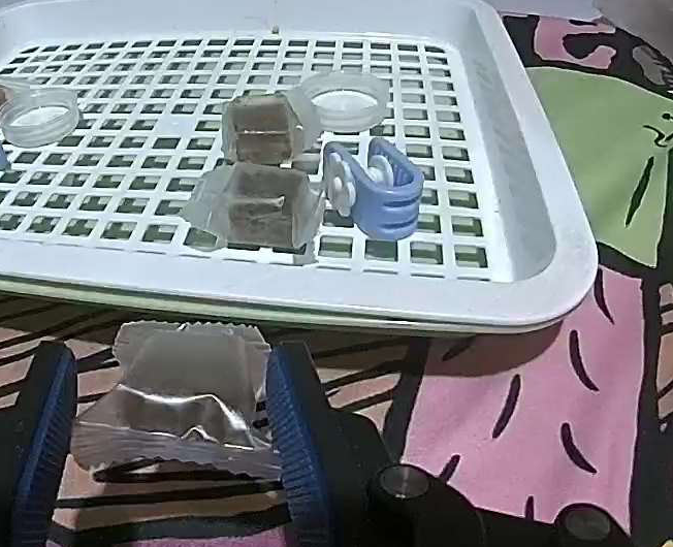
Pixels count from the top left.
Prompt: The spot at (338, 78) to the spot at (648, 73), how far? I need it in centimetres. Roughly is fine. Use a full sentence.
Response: Measured point to point, the spot at (338, 78) and the spot at (648, 73) are 20 cm apart.

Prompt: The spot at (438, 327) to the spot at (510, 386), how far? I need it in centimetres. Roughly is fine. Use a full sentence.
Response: Measured point to point, the spot at (438, 327) and the spot at (510, 386) are 4 cm apart.

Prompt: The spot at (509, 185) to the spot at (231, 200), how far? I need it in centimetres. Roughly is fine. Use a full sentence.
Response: Measured point to point, the spot at (509, 185) and the spot at (231, 200) are 11 cm apart.

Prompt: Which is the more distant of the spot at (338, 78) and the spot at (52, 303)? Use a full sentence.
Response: Between the spot at (338, 78) and the spot at (52, 303), the object deeper in the scene is the spot at (338, 78).

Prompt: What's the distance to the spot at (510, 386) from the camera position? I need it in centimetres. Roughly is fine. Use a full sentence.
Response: From the viewpoint of this photo, the spot at (510, 386) is 19 cm away.

